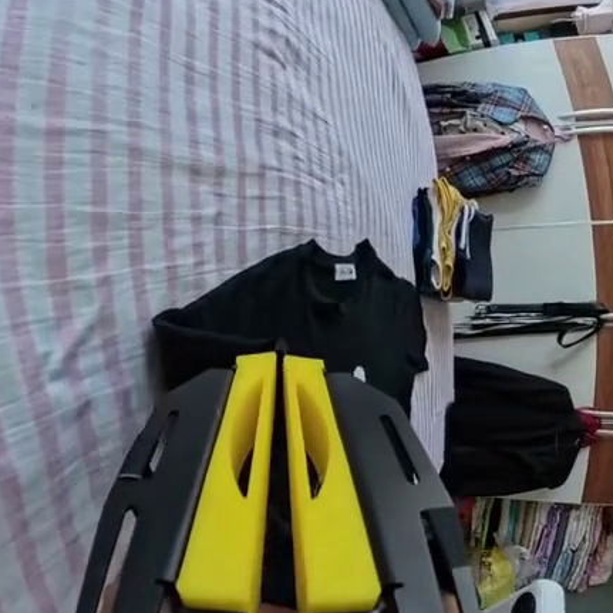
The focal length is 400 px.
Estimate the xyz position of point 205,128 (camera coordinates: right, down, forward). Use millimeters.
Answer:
(-85, -158, 330)

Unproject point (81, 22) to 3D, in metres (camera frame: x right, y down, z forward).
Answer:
(-0.147, -0.204, 0.213)

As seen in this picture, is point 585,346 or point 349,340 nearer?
point 349,340

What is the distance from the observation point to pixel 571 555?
163.1 cm

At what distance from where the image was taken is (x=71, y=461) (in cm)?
20.1

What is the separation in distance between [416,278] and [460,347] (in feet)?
3.352

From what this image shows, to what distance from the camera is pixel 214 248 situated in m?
0.341

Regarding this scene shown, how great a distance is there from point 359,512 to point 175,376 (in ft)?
0.744

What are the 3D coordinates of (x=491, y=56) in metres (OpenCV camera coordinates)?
(0.869, -1.169, 1.582)

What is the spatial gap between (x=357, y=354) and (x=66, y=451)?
0.436 meters

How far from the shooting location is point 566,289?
153.9cm

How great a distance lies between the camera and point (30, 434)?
180 mm

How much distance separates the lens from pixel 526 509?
5.778 feet

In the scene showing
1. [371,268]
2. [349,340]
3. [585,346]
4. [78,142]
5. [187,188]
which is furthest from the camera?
[585,346]

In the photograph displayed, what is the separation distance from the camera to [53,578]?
171mm

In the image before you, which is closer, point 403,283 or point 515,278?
point 403,283

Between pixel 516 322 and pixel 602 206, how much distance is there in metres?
0.632

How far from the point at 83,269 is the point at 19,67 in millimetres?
135

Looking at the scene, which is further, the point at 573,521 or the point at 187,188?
the point at 573,521

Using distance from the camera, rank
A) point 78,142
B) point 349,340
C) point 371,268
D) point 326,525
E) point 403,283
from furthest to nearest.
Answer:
point 403,283, point 371,268, point 349,340, point 78,142, point 326,525

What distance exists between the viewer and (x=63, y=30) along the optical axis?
20.2cm

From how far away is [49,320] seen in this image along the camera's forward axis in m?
0.200

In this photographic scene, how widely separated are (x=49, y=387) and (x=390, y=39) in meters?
1.059
